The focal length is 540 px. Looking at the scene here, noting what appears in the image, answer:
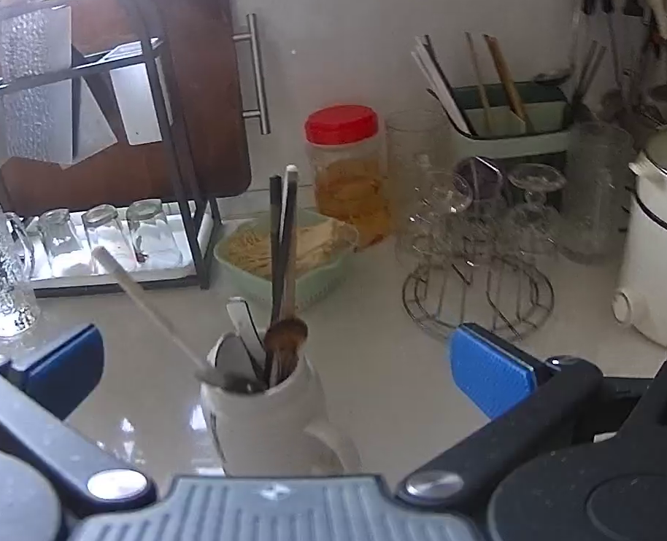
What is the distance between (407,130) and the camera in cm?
64.1

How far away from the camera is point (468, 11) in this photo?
619 mm

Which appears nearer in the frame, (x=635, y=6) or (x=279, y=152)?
(x=635, y=6)

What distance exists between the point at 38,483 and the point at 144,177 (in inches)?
25.49

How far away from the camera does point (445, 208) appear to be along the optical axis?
21.11 inches

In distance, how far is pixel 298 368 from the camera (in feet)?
1.146

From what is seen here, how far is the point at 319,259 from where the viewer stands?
21.73 inches

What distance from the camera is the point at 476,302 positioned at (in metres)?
0.570

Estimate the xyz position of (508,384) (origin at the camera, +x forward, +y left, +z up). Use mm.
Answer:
(103, -35, -23)

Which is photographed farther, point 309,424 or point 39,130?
point 39,130

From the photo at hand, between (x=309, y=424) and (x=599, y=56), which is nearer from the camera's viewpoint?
(x=309, y=424)

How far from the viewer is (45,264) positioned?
0.669 m

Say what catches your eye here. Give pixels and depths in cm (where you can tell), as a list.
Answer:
- green utensil holder [503,114]: 62.5 cm
- white spoon handle [139,302]

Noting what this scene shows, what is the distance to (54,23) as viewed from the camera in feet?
1.523

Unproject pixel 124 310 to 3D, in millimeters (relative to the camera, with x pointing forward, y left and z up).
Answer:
(612, 248, -53)

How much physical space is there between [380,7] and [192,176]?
0.318m

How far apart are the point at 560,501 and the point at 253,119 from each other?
0.681m

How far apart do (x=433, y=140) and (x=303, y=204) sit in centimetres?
22.7
